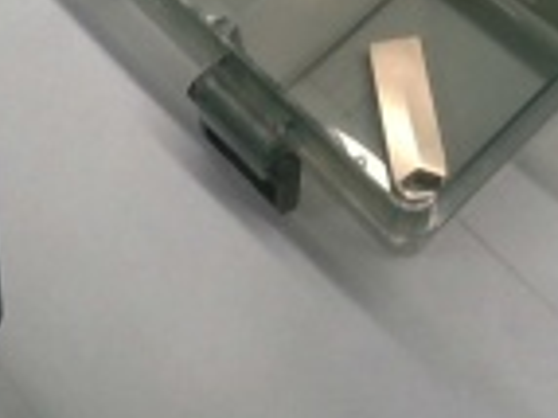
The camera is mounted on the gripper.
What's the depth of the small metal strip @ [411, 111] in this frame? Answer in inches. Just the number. 7.2
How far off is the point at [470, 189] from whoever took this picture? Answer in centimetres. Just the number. 14.5
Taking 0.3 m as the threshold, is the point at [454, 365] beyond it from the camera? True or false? false
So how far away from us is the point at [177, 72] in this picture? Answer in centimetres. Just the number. 19.7
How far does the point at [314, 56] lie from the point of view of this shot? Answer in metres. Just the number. 0.190
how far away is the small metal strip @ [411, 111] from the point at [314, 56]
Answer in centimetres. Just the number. 2.5
